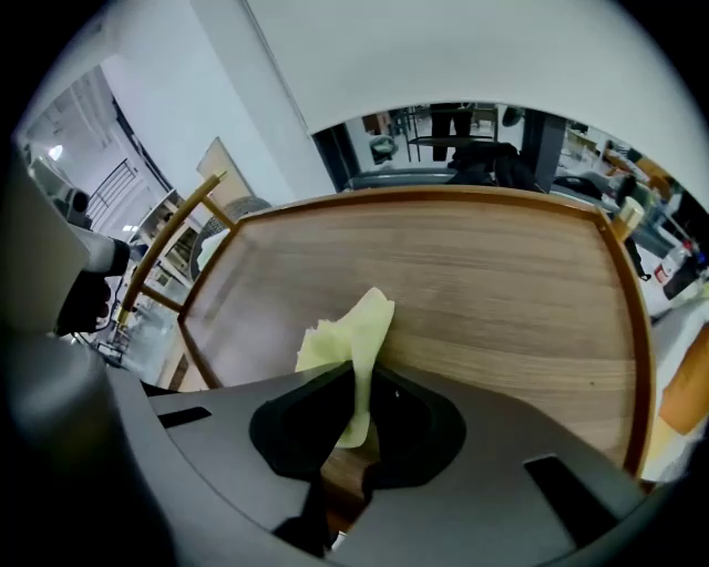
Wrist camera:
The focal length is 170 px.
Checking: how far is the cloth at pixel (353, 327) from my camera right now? 11.8 centimetres.
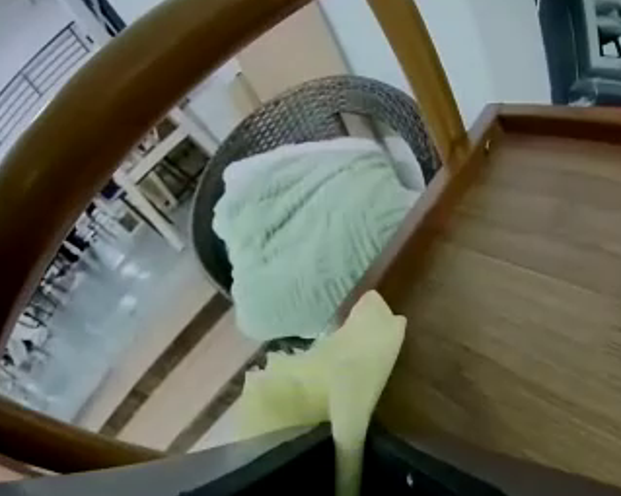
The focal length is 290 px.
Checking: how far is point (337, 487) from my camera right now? 8.5 centimetres.
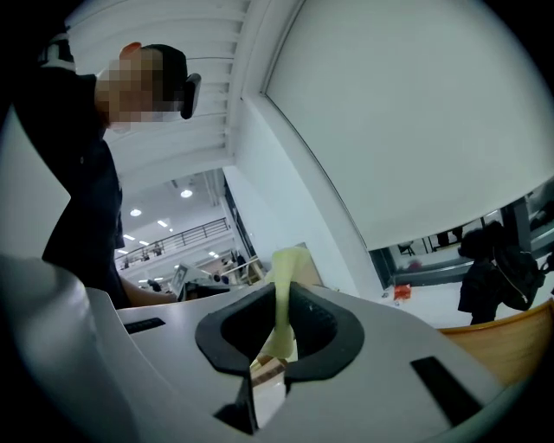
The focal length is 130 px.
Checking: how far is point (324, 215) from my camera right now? 79.6 centimetres.
